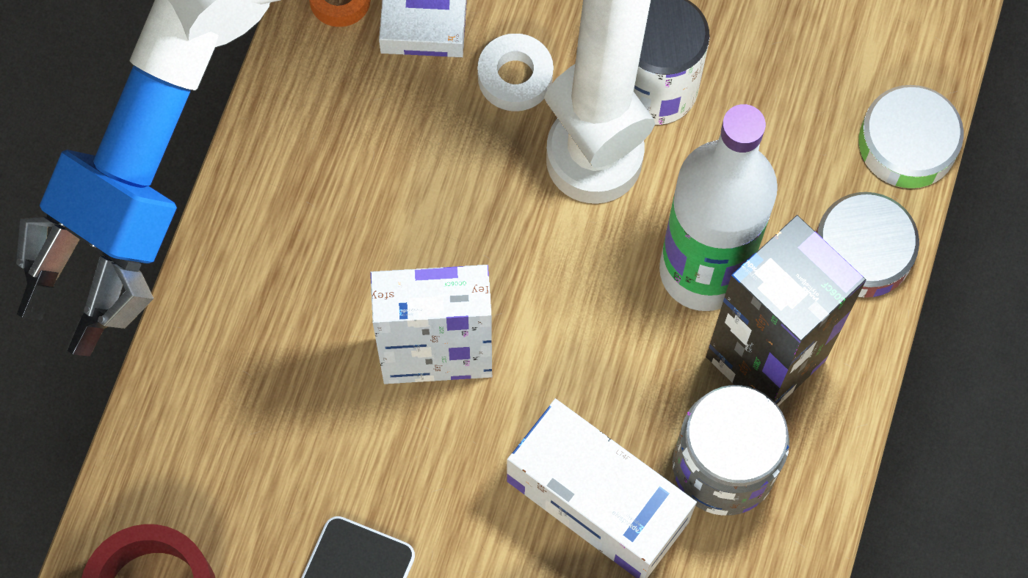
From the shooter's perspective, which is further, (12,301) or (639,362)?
(12,301)

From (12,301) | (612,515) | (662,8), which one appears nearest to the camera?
(612,515)

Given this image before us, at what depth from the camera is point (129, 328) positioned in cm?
244.5

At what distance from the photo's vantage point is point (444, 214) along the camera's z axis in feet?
5.757

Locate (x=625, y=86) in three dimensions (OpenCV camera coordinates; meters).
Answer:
(0.086, -0.156, 1.586)

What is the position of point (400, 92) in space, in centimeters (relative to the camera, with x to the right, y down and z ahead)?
(-9.9, -17.1, 179.2)

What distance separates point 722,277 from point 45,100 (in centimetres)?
118.5

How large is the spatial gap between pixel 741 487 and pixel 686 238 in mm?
197

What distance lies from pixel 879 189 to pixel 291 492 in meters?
0.561

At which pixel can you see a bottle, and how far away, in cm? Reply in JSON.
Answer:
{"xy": [718, 212], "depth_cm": 153.8}

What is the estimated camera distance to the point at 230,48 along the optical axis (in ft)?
8.426

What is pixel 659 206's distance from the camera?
1.758m

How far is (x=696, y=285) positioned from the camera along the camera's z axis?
167.3 centimetres

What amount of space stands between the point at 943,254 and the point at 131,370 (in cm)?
114.6

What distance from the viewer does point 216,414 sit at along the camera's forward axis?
1.695 metres

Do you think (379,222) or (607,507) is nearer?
(607,507)

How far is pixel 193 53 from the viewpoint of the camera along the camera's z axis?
53.66 inches

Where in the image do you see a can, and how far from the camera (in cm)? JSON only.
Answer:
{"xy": [671, 59], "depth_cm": 168.3}

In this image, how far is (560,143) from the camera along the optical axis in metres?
1.739
